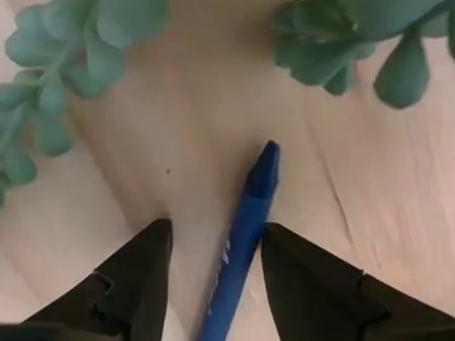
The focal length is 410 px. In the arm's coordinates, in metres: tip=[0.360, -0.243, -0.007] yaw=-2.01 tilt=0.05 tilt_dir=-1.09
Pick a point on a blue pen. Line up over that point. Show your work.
Blue pen: at (263, 176)
Spot straight below the gripper: (219, 236)
Gap right in the picture ≈ 0.008 m
Gap up in the picture ≈ 0.020 m
Picture right, in the arm's axes = (cos(yaw), sin(yaw)) = (cos(-2.01), sin(-2.01)) = (-0.425, -0.905)
Picture up, in the arm's axes = (-sin(yaw), cos(yaw)) = (0.905, -0.425)
Move = gap right × picture right + gap up × picture up = 0.008 × (-0.425, -0.905) + 0.020 × (0.905, -0.425) = (0.015, -0.016) m
Target = tip + move = (0.360, -0.243) + (0.015, -0.016) = (0.375, -0.259) m
Distance to move = √(0.015² + (-0.016)²) = 0.022 m
Already lined up (within 0.02 m)? 0.022 ≥ 0.02, so no
